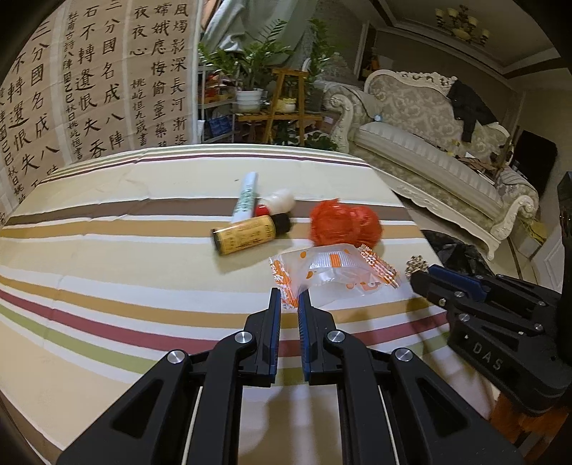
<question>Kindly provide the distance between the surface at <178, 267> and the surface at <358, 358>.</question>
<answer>approximately 158 mm</answer>
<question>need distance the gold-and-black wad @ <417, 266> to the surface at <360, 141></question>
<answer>approximately 1546 mm</answer>
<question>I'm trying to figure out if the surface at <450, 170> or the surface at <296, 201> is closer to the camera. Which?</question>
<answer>the surface at <296, 201></answer>
